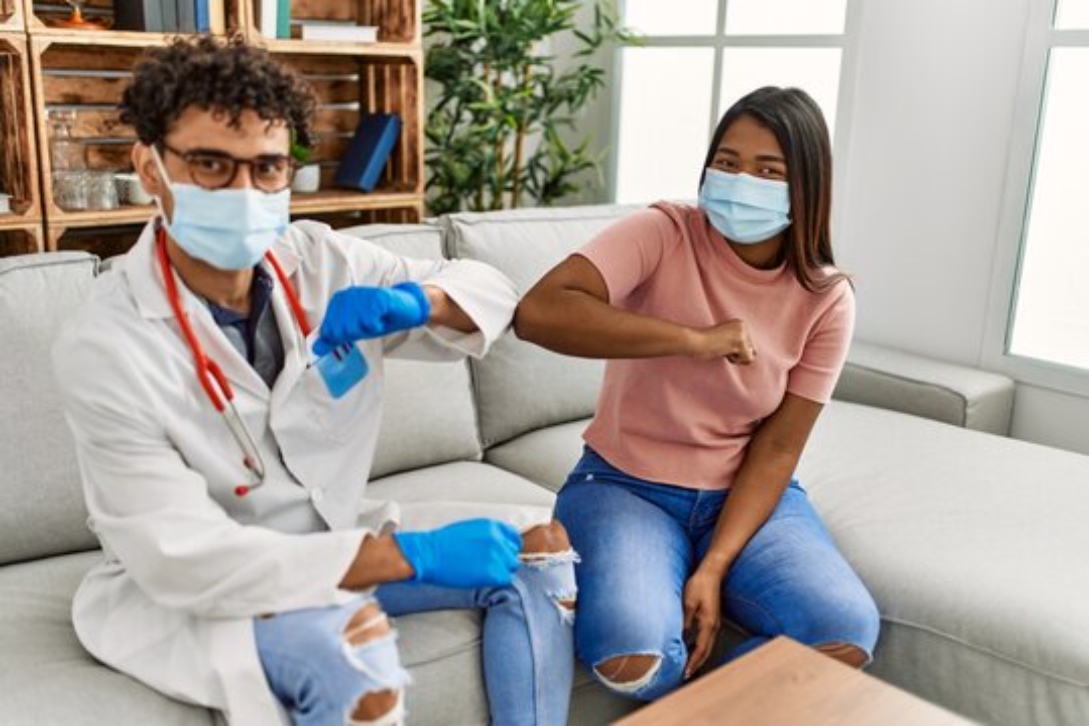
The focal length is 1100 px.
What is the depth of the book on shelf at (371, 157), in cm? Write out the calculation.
Edge pixels: (385, 112), (350, 190)
True span ≈ 22.7 cm
Span in the image = √((385 − 350)² + (190 − 112)²) = 85 px
Distance = focal length × true span / span in the image = 1100 × 22.7 / 85 = 293.8 cm
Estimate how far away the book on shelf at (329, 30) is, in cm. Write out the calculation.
Edge pixels: (291, 30), (378, 33)
True span ≈ 21.9 cm
Span in the image = √((378 − 291)² + (33 − 30)²) = 87 px
Distance = focal length × true span / span in the image = 1100 × 21.9 / 87 = 276.9 cm
